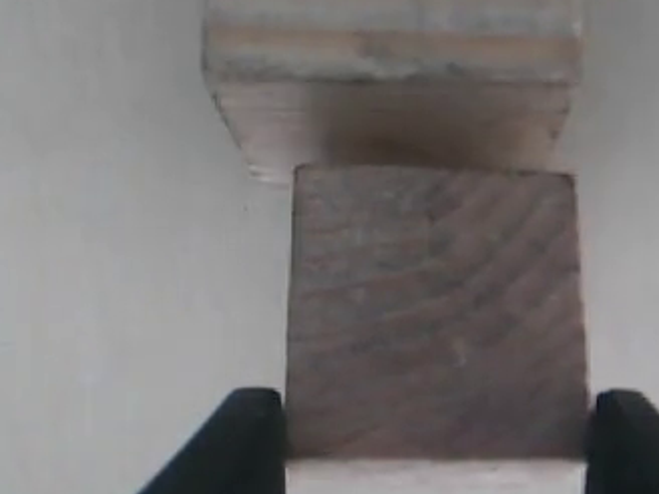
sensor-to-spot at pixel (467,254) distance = 4.7 in
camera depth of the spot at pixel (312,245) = 4.7 in
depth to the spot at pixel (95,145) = 7.2 in
